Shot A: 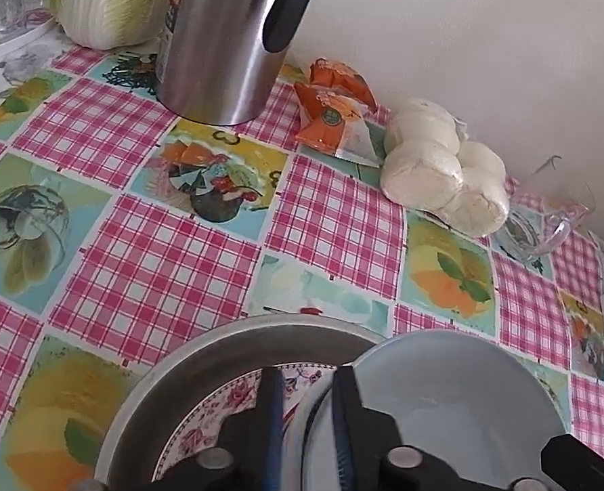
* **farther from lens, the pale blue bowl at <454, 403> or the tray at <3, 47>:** tray
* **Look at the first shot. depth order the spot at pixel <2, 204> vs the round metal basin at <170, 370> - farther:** spot at pixel <2, 204>
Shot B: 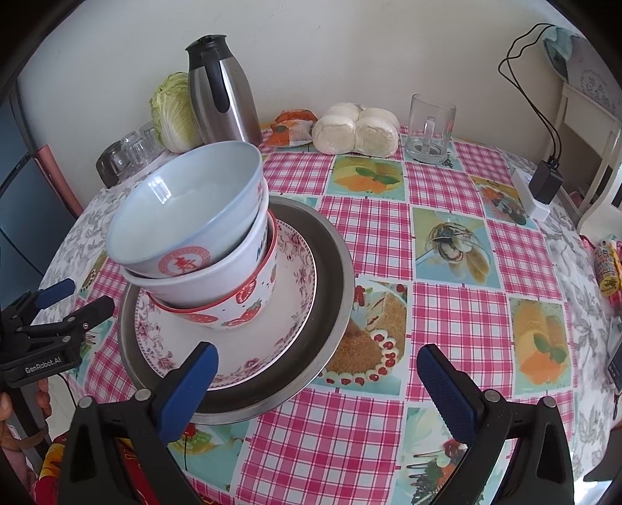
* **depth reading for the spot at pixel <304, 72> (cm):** 40.9
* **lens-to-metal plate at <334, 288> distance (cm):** 17.8
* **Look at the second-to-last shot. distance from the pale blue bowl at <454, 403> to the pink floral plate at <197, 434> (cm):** 12.6
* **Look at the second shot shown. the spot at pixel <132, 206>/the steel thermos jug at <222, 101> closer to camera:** spot at pixel <132, 206>
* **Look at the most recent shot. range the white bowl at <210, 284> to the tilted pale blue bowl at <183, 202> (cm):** 8.2
